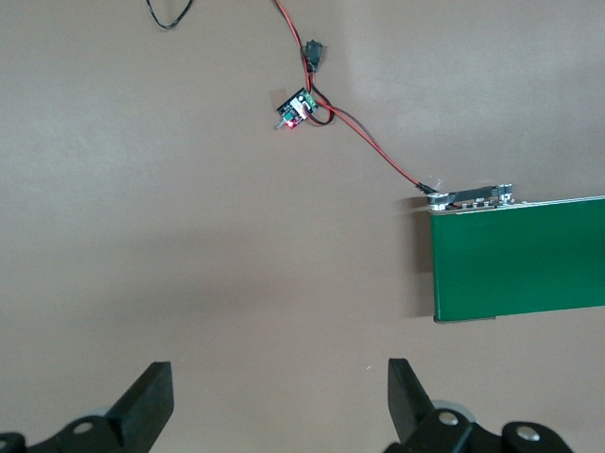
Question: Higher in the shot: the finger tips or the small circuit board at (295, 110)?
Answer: In the shot, the small circuit board at (295, 110) appears higher than the finger tips.

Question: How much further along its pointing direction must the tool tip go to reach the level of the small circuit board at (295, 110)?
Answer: About 36.4 cm, forward only.

